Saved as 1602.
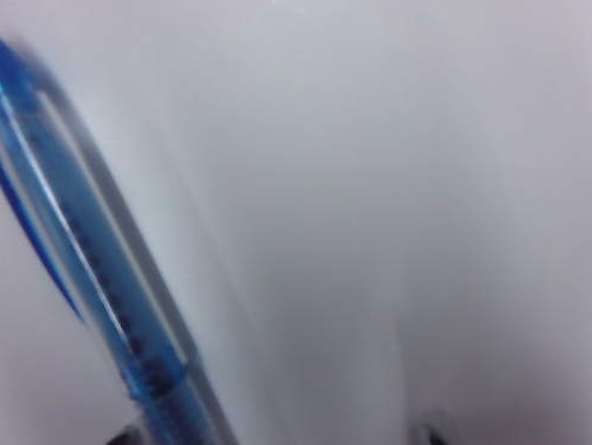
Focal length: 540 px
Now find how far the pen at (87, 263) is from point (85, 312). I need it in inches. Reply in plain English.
The distance from point (85, 312) to the pen at (87, 263) is 0.4 inches.
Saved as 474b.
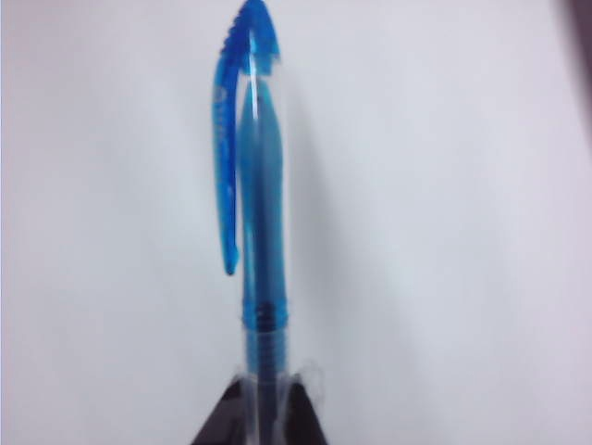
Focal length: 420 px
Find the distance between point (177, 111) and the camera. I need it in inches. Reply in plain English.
Point (177, 111) is at a depth of 6.5 inches.
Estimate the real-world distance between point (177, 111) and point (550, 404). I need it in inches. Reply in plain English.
The distance from point (177, 111) to point (550, 404) is 8.0 inches.
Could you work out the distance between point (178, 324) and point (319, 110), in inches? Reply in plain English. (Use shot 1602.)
A string stretched from point (178, 324) to point (319, 110) would measure 2.1 inches.
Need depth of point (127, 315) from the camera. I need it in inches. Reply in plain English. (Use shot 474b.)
The estimated depth of point (127, 315) from the camera is 6.9 inches.
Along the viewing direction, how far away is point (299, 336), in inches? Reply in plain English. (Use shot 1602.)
The image puts point (299, 336) at a depth of 4.5 inches.
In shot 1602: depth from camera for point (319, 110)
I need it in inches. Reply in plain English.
The camera sees point (319, 110) at a depth of 4.2 inches.
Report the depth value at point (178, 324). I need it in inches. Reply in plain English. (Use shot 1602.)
From where the picture was taken, point (178, 324) is about 4.5 inches away.
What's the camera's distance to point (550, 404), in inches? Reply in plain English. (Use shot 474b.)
Point (550, 404) sits 7.4 inches from the camera.
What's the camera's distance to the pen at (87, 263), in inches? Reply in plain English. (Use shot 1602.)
The distance from the camera to the pen at (87, 263) is 4.1 inches.
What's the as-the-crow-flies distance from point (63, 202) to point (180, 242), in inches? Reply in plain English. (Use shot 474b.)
The Euclidean distance from point (63, 202) to point (180, 242) measures 1.9 inches.
